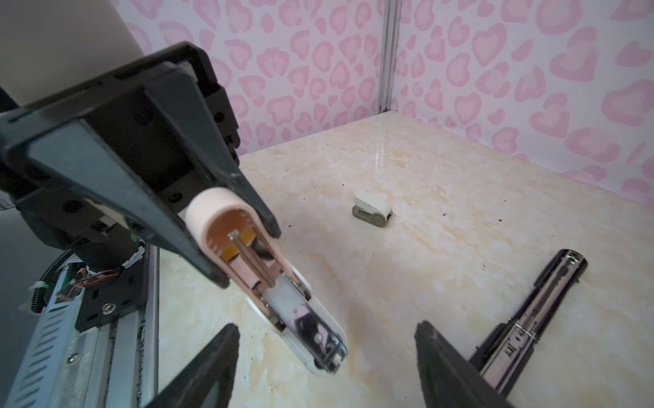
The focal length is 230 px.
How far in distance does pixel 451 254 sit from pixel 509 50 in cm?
46.2

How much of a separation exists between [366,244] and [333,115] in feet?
1.80

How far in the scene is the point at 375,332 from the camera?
0.25 meters

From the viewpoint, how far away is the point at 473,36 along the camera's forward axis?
21.11 inches

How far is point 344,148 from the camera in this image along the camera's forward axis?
587 mm

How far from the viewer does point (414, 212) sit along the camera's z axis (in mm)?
392

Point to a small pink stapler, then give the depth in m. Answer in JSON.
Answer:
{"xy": [247, 261], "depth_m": 0.101}

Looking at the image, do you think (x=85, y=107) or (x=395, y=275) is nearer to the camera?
(x=85, y=107)

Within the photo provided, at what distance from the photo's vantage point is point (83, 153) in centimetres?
8.3

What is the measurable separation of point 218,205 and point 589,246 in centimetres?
47.4

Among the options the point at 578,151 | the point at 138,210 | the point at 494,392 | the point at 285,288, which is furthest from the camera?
the point at 578,151

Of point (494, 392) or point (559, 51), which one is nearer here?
point (494, 392)

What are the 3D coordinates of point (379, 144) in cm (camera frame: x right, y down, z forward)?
(14.0, -14.5, 59.3)

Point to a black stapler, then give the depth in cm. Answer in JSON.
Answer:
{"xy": [530, 317], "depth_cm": 23.0}

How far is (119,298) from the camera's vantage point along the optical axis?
0.29 metres

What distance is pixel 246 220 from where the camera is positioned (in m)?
0.09

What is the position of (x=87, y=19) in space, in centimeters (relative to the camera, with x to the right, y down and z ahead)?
(-9.2, -6.7, 8.9)

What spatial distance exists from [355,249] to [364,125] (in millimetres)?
458

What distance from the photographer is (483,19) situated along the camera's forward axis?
0.51 m
